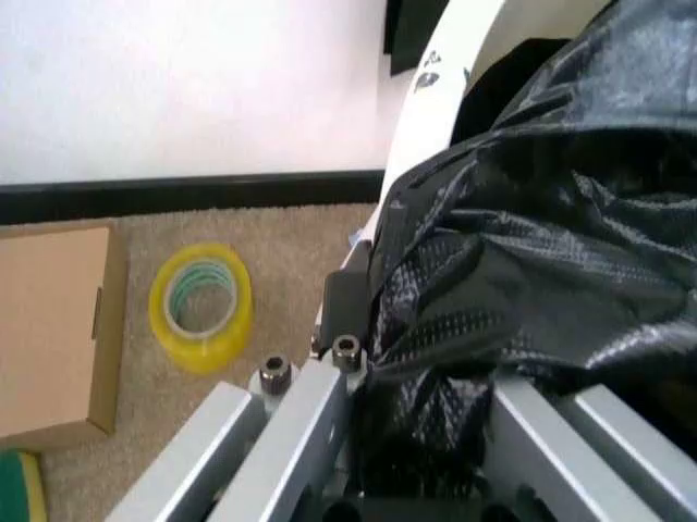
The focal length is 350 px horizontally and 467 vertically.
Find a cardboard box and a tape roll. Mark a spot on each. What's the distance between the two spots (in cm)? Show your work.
Cardboard box: pixel (63, 276), depth ≈ 40.7 cm
Tape roll: pixel (207, 263), depth ≈ 46.6 cm
Offset in the image plane ≈ 14.6 cm
Depth offset = 46.6 − 40.7 = 5.9 cm
Total distance = √(offset in the image plane² + depth offset²) = √(14.6² + 5.9²) = 15.7 cm
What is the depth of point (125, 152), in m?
0.46
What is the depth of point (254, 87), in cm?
43.2
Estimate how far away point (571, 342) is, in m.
0.08
